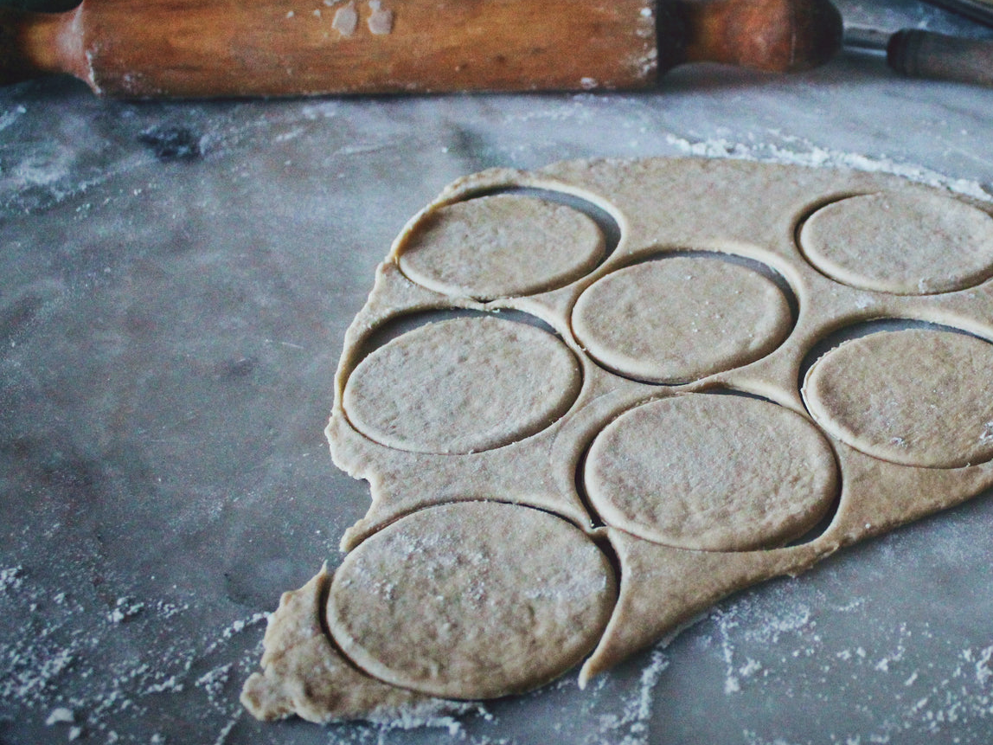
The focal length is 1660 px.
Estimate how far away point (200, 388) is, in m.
0.59
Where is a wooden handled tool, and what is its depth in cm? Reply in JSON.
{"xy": [968, 59], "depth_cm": 75.3}
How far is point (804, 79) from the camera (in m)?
0.78
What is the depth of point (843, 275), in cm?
63.6
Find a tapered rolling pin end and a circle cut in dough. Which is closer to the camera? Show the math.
Tapered rolling pin end: pixel (752, 30), depth ≈ 75.4 cm
Circle cut in dough: pixel (472, 600), depth ≈ 51.6 cm
Depths: 51.6 < 75.4
Closer to the camera: circle cut in dough
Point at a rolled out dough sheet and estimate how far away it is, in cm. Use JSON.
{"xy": [659, 412], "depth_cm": 57.5}
